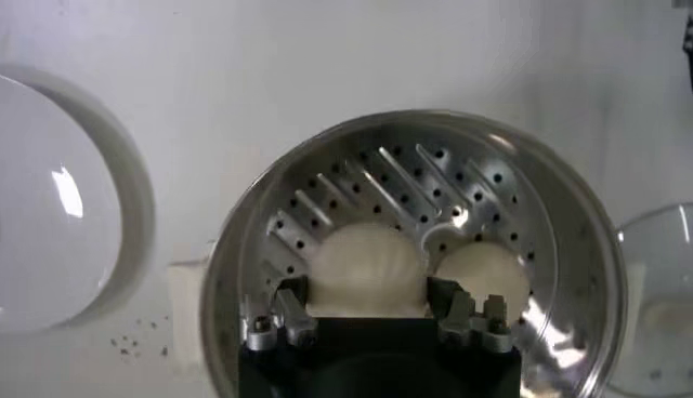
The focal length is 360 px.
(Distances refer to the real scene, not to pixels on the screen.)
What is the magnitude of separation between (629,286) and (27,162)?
0.63 metres

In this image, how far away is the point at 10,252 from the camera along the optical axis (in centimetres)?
44.6

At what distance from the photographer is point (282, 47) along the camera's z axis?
40.9 cm

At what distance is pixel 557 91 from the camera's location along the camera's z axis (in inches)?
16.80

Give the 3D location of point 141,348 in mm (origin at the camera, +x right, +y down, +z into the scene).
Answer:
(-285, 202, 479)

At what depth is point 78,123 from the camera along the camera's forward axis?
40.3cm

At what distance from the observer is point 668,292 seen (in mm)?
477

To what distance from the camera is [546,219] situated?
0.30m

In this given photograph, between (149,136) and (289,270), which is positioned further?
(149,136)

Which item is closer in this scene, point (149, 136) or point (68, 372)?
point (149, 136)

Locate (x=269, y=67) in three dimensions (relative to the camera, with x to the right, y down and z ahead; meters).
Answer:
(-0.095, -0.155, 0.412)

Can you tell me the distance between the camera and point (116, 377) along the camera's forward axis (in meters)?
0.49

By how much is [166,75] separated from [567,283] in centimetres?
46.6

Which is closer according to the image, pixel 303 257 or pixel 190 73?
pixel 303 257

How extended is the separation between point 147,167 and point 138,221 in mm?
71

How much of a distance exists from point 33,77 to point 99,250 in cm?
21.4

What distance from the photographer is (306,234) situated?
0.31 m
